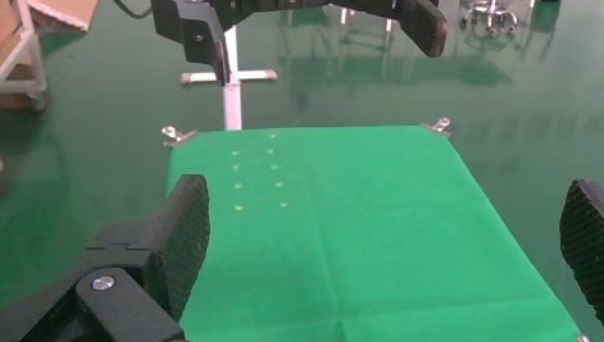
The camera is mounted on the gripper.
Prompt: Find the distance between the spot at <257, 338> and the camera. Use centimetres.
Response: 84.9

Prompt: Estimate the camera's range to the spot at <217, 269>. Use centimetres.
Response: 98.0

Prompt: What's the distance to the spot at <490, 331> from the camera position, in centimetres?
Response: 82.5

